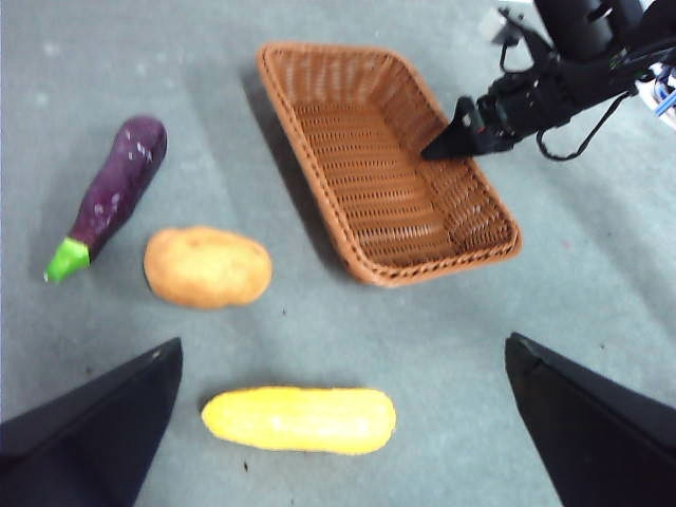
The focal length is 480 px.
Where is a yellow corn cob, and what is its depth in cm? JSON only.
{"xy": [298, 419], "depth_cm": 31.8}
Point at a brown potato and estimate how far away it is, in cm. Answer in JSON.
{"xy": [208, 267], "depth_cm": 34.1}
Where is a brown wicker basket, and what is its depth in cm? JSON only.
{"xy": [438, 265], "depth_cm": 40.8}
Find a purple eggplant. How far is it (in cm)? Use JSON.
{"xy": [117, 190], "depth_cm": 37.0}
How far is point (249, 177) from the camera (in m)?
0.47
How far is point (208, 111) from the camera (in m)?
0.50
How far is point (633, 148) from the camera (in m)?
0.79
